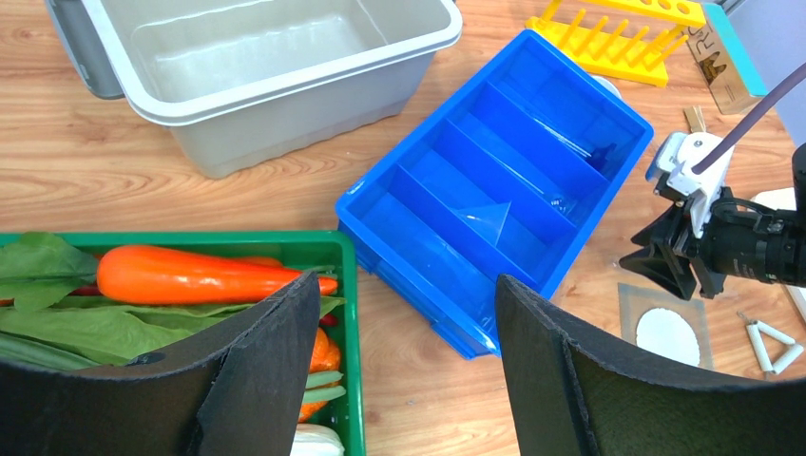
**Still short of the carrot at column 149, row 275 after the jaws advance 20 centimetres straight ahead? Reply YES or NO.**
NO

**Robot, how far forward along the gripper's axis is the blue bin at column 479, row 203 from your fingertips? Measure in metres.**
0.248

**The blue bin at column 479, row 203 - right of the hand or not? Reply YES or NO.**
YES

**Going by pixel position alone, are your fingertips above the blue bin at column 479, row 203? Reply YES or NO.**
NO

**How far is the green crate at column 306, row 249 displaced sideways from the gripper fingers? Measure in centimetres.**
left by 9.3

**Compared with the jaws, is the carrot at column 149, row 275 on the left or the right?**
left

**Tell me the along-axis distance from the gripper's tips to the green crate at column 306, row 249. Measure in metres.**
0.140

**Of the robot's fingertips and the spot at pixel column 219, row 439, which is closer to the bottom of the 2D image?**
the spot at pixel column 219, row 439

